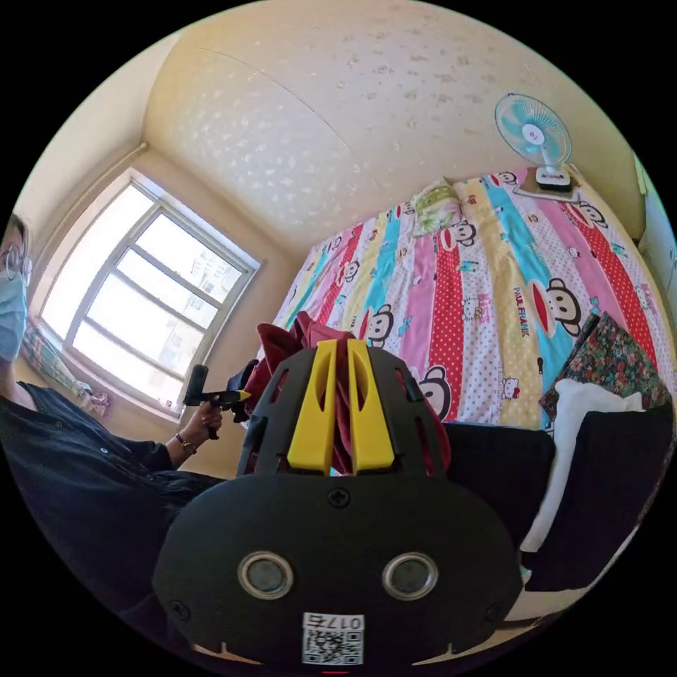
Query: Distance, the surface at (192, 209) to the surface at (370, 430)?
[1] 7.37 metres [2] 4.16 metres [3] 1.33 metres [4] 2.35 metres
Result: 4
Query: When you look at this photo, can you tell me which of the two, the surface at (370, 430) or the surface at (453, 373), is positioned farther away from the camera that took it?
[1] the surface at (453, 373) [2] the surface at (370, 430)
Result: 1
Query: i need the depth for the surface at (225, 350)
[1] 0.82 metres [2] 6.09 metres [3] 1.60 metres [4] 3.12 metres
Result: 3
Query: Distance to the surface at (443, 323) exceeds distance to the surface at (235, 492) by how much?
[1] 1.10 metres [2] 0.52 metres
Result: 2
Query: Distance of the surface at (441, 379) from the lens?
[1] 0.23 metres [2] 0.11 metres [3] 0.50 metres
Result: 3
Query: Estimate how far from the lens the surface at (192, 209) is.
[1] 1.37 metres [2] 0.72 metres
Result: 1
